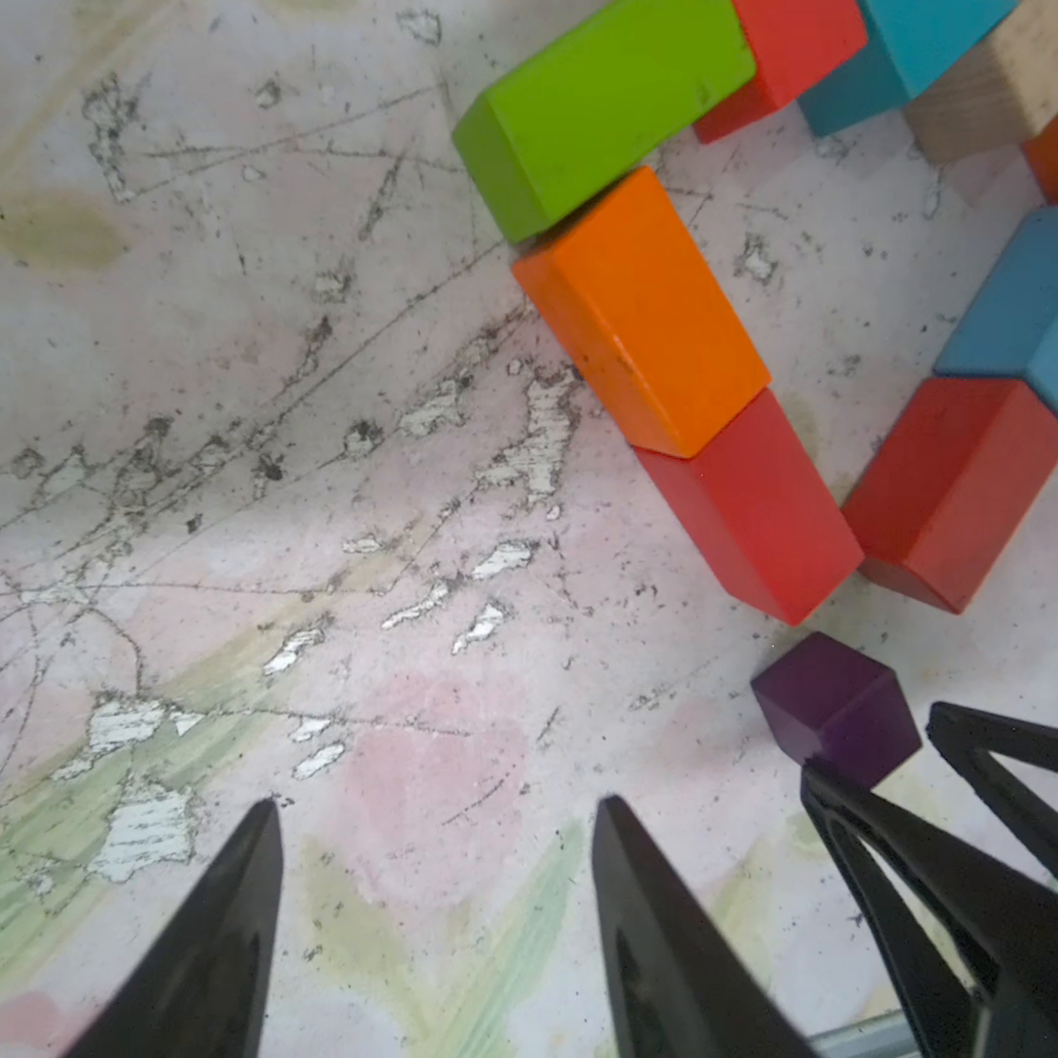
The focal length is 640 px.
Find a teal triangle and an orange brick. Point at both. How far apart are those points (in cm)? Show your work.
Teal triangle: at (930, 15), depth ≈ 15.4 cm
Orange brick: at (626, 292), depth ≈ 14.8 cm
Difference in the image plane ≈ 9.9 cm
Depth difference = 15.4 - 14.8 = 0.6 cm
Total distance = √(difference in the image plane² + depth difference²) = √(9.9² + 0.6²) = 9.9 cm
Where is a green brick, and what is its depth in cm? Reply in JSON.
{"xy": [568, 122], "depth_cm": 13.9}
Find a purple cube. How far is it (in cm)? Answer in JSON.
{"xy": [835, 709], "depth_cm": 18.9}
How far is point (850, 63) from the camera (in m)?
0.163
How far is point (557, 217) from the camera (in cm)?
14.2
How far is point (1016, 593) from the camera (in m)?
0.234
